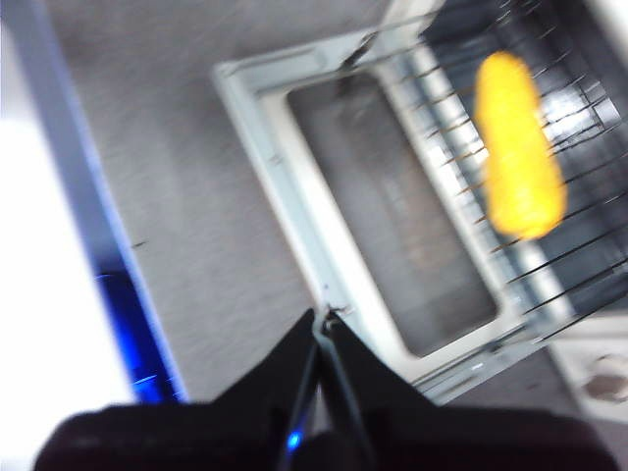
the spot at <63, 74> further from lens than the corn near <517, 146>
Answer yes or no. Yes.
the spot at <226, 51> further from lens than the door near <295, 195>
Answer yes or no. Yes.
the spot at <353, 182> further from lens than the spot at <212, 344>
Answer yes or no. Yes.
the spot at <131, 45> further from lens than the spot at <111, 376>
Answer yes or no. Yes.
